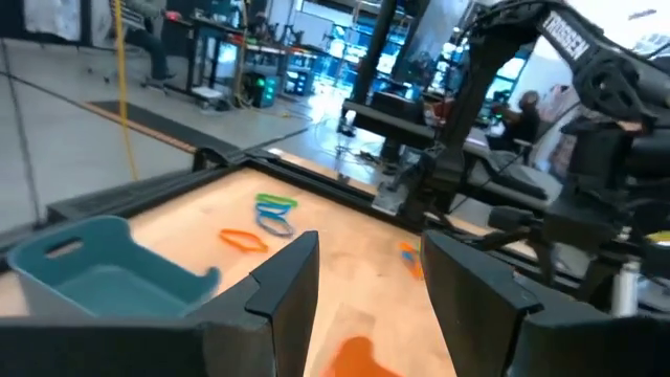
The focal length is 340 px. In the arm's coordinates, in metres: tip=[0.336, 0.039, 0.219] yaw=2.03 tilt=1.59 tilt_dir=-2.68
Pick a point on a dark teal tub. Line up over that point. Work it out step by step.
Dark teal tub: at (99, 274)
Spot straight below the gripper: below the picture
Gap right in the picture ≈ -0.202 m
Gap up in the picture ≈ 0.200 m
Picture right, in the arm's axes = (cos(yaw), sin(yaw)) = (cos(2.03), sin(2.03)) = (-0.443, 0.896)
Picture up, in the arm's axes = (-sin(yaw), cos(yaw)) = (-0.896, -0.443)
Move = gap right * picture right + gap up * picture up = -0.202 * (-0.443, 0.896) + 0.200 * (-0.896, -0.443) = (-0.090, -0.270) m
New position = tip + move = (0.336, 0.039) + (-0.090, -0.270) = (0.246, -0.231) m
Distance to move = sqrt((-0.090)^2 + (-0.270)^2) = 0.285 m
Already lined up (within 0.02 m)? 0.285 >= 0.02, so no
